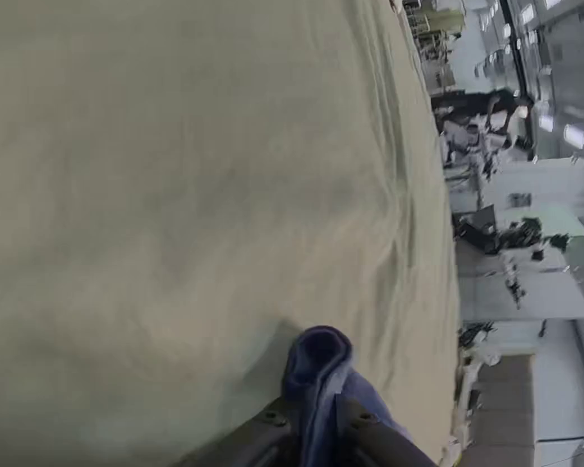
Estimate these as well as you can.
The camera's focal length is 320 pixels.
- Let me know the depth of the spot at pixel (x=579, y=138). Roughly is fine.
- 487 cm
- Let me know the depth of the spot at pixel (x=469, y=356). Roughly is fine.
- 106 cm
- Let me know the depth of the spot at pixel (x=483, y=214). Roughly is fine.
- 336 cm
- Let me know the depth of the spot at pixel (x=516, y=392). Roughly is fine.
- 98 cm
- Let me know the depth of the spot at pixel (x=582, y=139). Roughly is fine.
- 477 cm
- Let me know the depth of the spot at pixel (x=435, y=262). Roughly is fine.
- 54 cm
